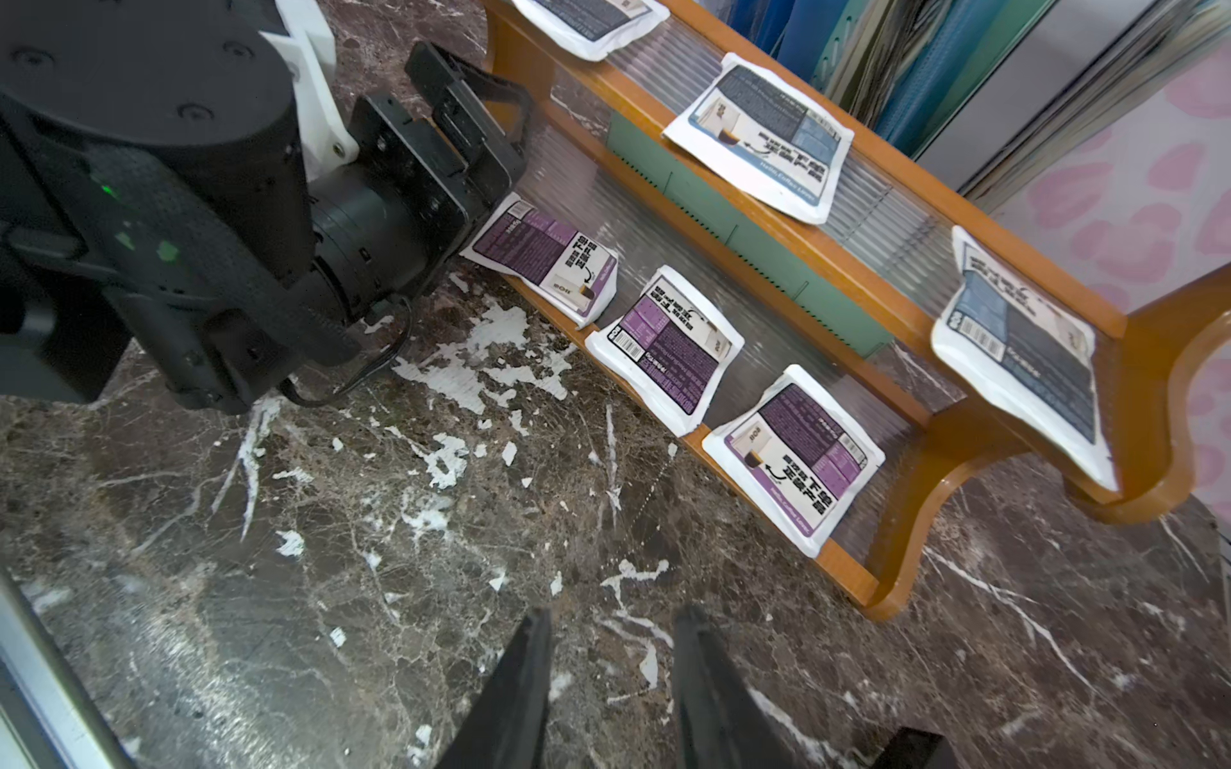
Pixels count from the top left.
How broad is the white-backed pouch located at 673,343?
about 8.4 cm

